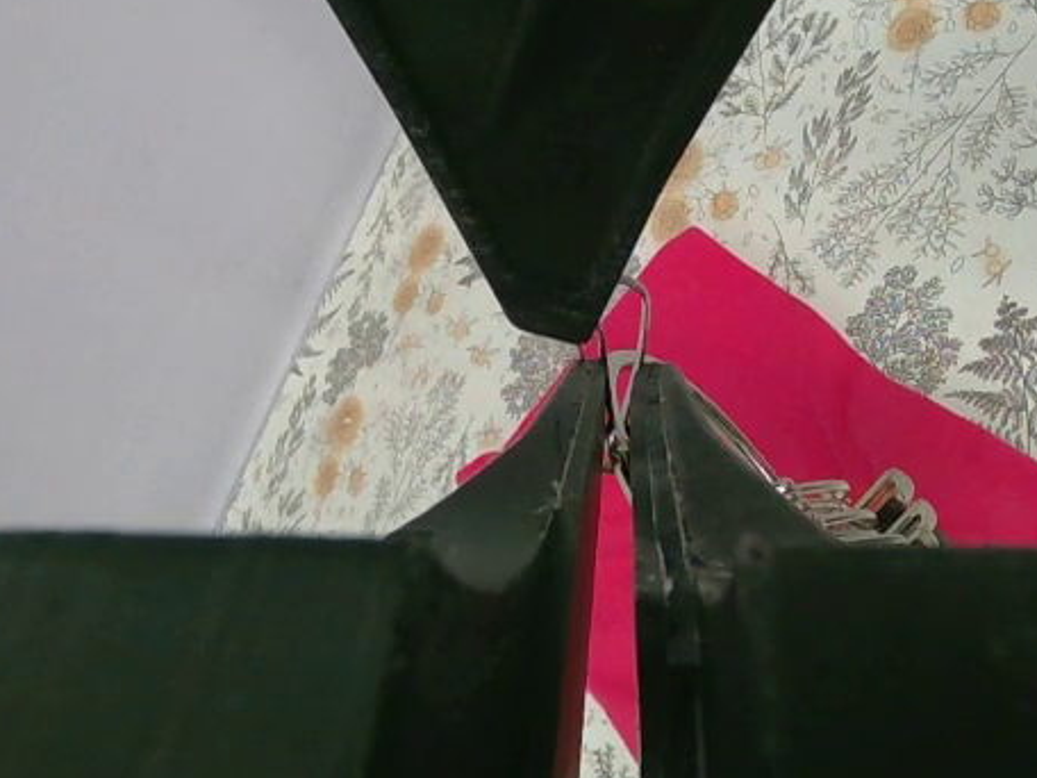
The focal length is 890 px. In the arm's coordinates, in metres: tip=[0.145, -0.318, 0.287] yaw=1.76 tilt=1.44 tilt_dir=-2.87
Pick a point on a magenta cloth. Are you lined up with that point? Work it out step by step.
Magenta cloth: at (819, 410)
Going straight down, the gripper lands at: (1031, 612)
Gap right in the picture ≈ -0.070 m
Gap up in the picture ≈ 0.094 m
Picture right, in the arm's axes = (cos(yaw), sin(yaw)) = (cos(1.76), sin(1.76)) = (-0.188, 0.982)
Picture up, in the arm's axes = (-sin(yaw), cos(yaw)) = (-0.982, -0.188)
Move = gap right × picture right + gap up × picture up = -0.070 × (-0.188, 0.982) + 0.094 × (-0.982, -0.188) = (-0.079, -0.086) m
Target = tip + move = (0.145, -0.318) + (-0.079, -0.086) = (0.066, -0.404) m
Distance to move = √((-0.079)² + (-0.086)²) = 0.117 m
Lined up (within 0.02 m)? 0.117 ≥ 0.02, so no
